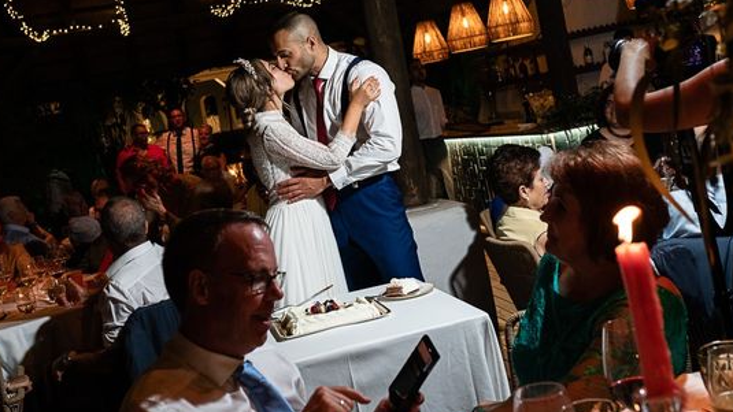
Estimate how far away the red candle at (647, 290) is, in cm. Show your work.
Opposite edges: (623, 207), (663, 396)
Actual span ≈ 18.8 cm
Span in pixels = √((663 − 623)² + (396 − 207)²) = 193 px
Focal length ≈ 930 px
Depth = focal length × actual span / span in pixels = 930 × 18.8 / 193 = 90.6 cm
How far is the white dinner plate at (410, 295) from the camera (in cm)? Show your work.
Opposite edges: (379, 294), (432, 291)
Actual span ≈ 19.3 cm
Span in pixels = √((432 − 379)² + (294 − 291)²) = 53 px
Depth = focal length × actual span / span in pixels = 930 × 19.3 / 53 = 338.7 cm
